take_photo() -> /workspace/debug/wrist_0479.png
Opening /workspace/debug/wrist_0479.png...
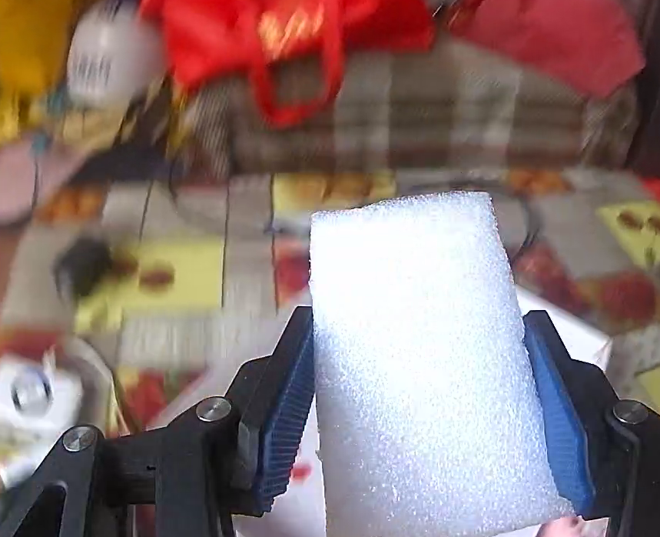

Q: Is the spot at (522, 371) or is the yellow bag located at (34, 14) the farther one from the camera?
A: The yellow bag located at (34, 14)
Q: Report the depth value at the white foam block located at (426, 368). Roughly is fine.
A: 115 mm
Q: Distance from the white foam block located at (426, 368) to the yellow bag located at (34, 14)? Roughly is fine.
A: 780 mm
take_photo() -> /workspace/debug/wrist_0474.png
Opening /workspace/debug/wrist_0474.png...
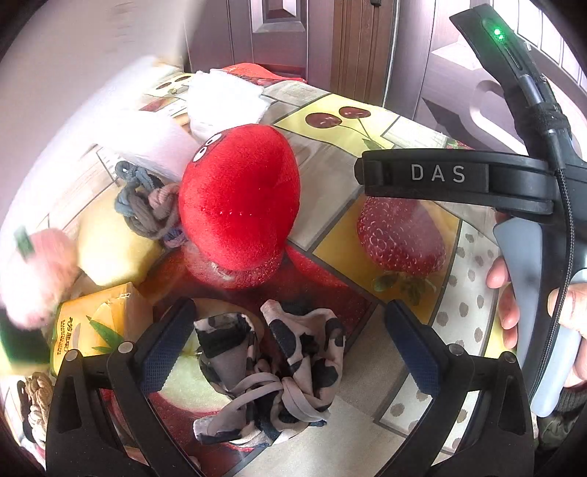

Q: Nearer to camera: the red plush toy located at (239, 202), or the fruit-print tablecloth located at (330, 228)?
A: The red plush toy
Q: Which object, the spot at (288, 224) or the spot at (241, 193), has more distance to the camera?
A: The spot at (288, 224)
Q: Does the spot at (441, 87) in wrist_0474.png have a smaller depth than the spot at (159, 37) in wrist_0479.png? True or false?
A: True
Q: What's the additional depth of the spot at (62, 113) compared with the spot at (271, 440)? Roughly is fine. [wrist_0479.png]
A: 601 mm
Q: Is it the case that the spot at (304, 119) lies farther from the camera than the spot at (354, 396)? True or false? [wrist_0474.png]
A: True
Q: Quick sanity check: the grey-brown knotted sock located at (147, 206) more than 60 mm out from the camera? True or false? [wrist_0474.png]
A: True
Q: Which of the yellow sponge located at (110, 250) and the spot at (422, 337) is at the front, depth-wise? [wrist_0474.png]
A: The spot at (422, 337)
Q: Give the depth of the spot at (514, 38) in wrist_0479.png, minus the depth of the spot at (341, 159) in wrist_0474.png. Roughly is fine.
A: 419 mm
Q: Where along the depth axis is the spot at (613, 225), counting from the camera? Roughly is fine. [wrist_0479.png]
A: 538 mm
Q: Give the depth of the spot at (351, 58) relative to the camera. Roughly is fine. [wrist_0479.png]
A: 619 mm
